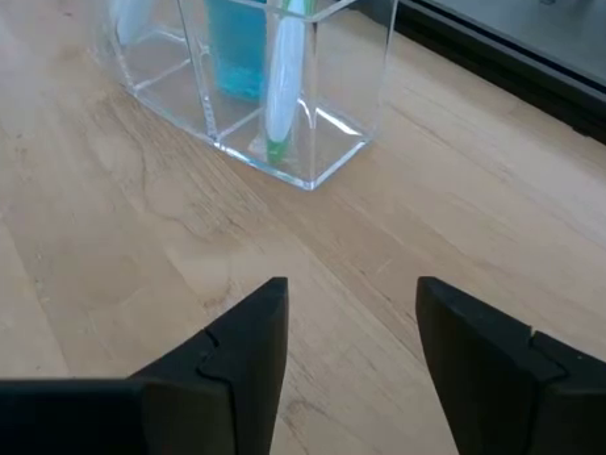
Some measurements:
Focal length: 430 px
alignment offset from the gripper's centerline to the toothbrush at (292, 26): 1.8 cm left, then 6.9 cm up
axial distance tip to the toothbrush at (292, 26): 9.4 cm
